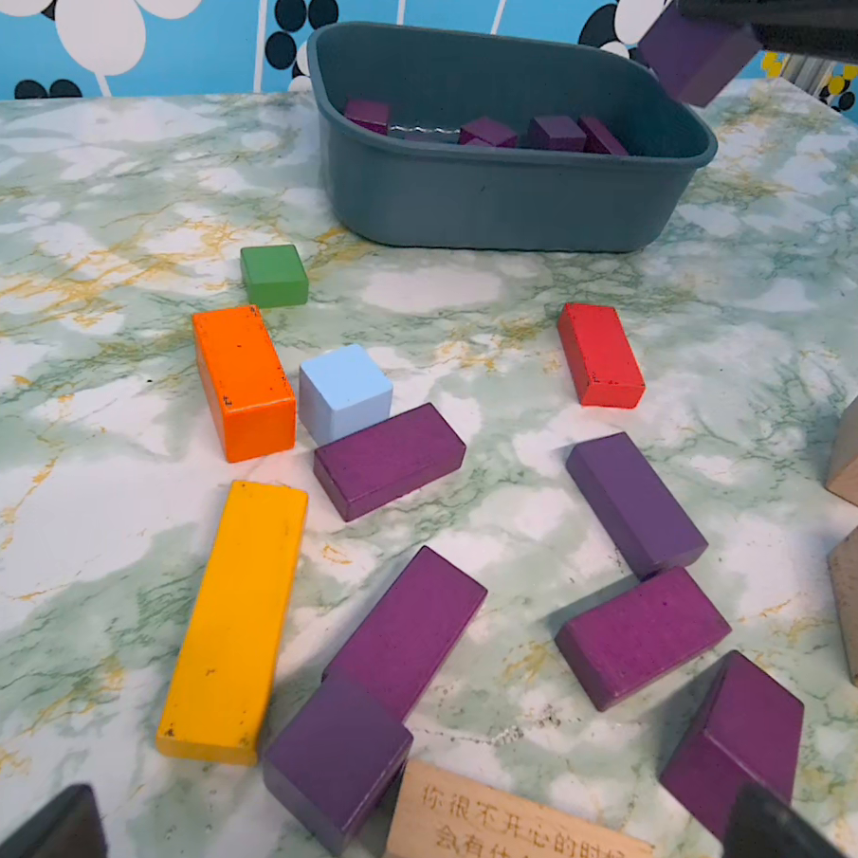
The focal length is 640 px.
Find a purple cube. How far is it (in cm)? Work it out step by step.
Location: (332, 758)
Edge pixels: (291, 720), (381, 798)
Apparent size = sqrt((381 - 291)^2 + (798 - 720)^2) = 119 px
True size: about 3.2 cm
Depth = focal length * true size / apparent size = 640 * 3.2 / 119 = 17.2 cm
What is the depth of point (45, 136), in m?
0.40
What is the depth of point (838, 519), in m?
0.30
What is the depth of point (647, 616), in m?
0.23
